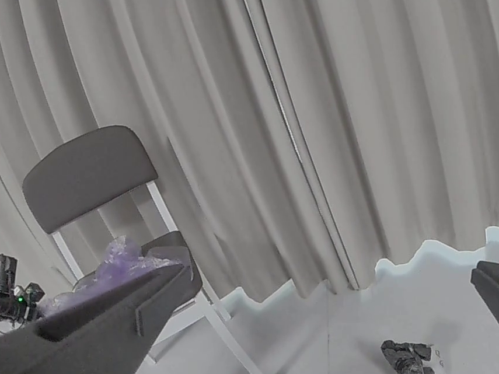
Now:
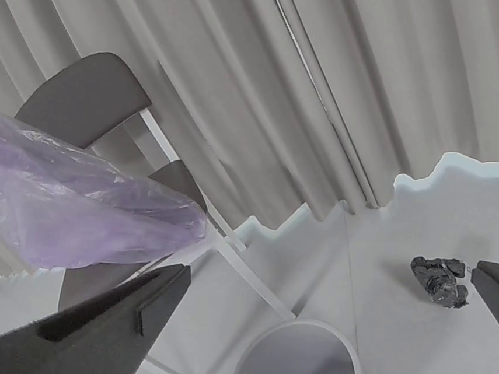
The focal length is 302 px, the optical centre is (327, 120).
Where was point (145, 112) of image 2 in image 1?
[150, 184]
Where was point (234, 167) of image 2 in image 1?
[227, 241]
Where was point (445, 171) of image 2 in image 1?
[424, 257]
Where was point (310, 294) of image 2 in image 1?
[288, 366]
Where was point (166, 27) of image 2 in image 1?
[178, 110]
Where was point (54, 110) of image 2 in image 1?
[68, 170]
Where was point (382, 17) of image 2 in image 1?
[370, 120]
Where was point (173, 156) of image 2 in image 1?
[172, 227]
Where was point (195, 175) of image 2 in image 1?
[191, 246]
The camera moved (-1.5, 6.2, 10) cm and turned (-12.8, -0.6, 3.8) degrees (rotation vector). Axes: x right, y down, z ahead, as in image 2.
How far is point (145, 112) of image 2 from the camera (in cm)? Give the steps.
In image 1: (150, 184)
Lens distortion: too large to triangulate
Depth by eye: about 77.2 cm
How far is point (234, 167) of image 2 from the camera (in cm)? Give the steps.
In image 1: (227, 241)
Lens distortion: too large to triangulate
Depth by eye: about 91.0 cm
